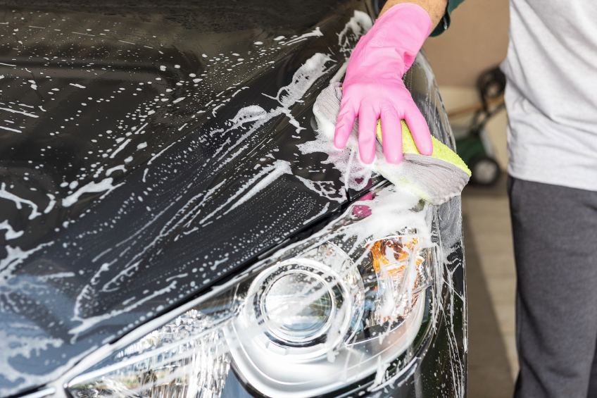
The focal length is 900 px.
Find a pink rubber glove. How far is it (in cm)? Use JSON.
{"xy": [384, 84], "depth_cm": 127.2}
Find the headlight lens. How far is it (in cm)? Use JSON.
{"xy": [296, 316], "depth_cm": 106.4}
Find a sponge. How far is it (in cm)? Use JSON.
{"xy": [413, 166], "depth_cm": 117.8}
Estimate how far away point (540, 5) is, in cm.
130.3
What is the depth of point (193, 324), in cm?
103.2
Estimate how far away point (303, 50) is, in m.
1.34
